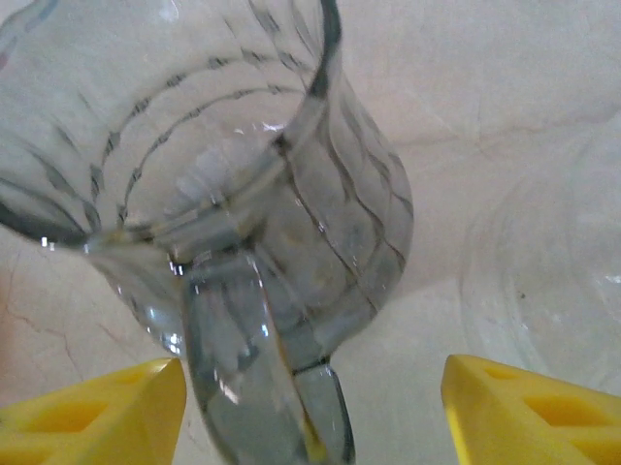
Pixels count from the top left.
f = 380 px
dist the surface at (461, 279) to the surface at (407, 264)?
Approximately 20 millimeters
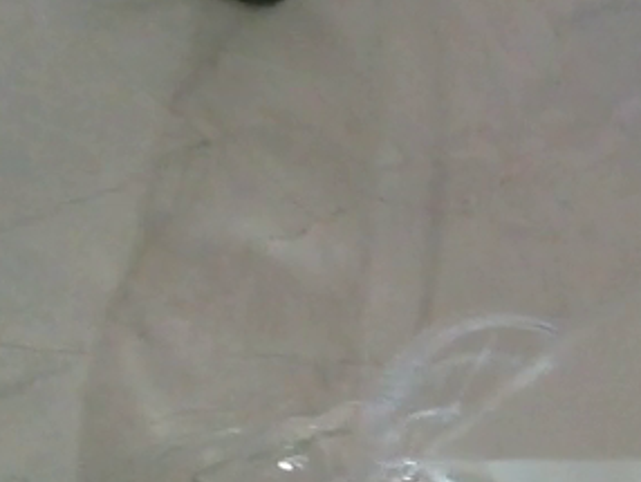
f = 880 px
dist the surface at (236, 173) to the surface at (146, 418)?
Approximately 113 millimeters
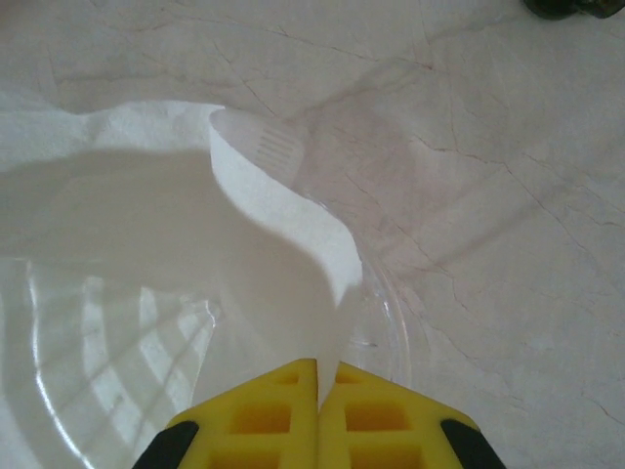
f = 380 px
dist the surface at (542, 162) to the surface at (567, 26)?
Approximately 91 millimeters
